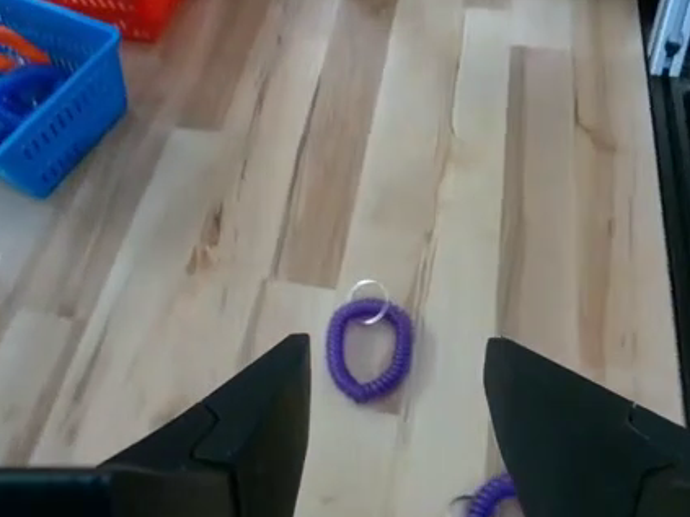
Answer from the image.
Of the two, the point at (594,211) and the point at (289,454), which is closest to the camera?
The point at (289,454).
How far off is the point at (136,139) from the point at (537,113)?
About 26.8 cm.
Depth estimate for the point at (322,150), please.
About 34.4 cm.
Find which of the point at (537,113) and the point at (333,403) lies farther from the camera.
The point at (537,113).
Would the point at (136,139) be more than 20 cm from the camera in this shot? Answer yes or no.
Yes.
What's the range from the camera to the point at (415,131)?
About 34.9 cm.
